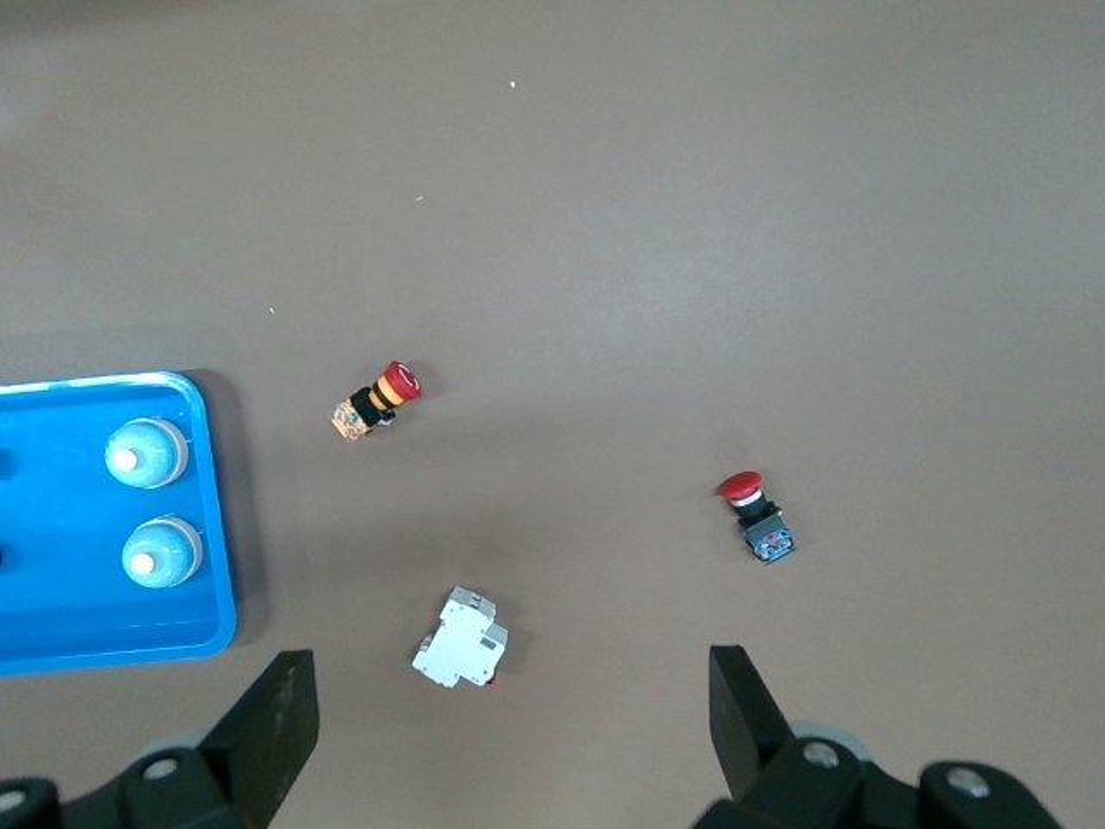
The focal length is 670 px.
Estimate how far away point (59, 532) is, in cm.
62.5
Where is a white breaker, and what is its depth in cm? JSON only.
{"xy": [460, 638], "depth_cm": 59.8}
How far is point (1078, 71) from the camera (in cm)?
57.4
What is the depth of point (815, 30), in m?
0.573
